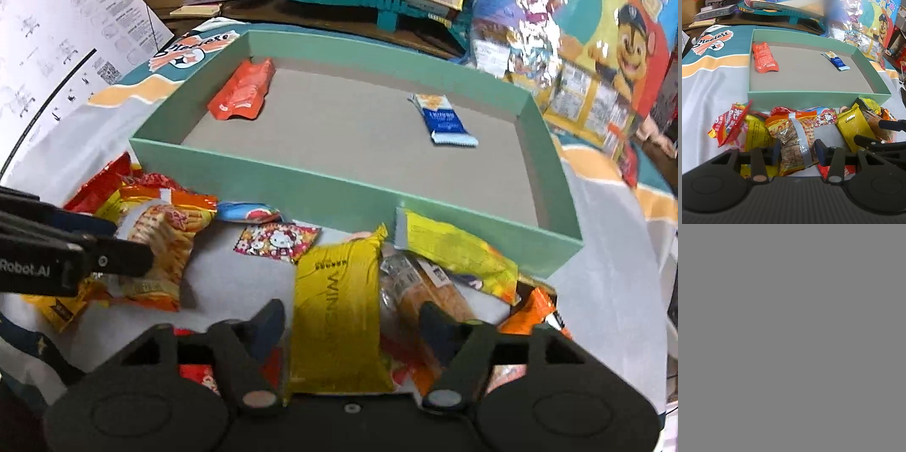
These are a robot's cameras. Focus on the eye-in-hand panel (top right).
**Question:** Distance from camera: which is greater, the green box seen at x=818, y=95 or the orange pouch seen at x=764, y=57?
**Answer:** the orange pouch

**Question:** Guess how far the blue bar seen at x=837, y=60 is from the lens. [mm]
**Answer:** 369 millimetres

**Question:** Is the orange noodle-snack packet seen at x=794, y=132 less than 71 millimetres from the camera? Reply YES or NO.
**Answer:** NO

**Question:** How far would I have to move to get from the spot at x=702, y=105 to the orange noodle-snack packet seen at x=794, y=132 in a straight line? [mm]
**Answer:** 182 millimetres

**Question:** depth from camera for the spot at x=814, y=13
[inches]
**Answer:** 16.6 inches

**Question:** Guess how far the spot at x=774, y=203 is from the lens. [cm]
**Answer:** 4.4 centimetres

